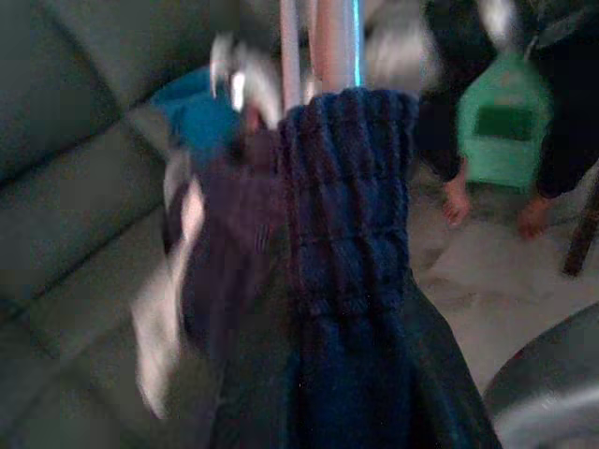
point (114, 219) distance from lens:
35.5 in
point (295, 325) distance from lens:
2.5 in
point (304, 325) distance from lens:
2.5 in
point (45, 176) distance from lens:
33.8 in
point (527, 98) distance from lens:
35.6 in
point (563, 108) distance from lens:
33.0 in
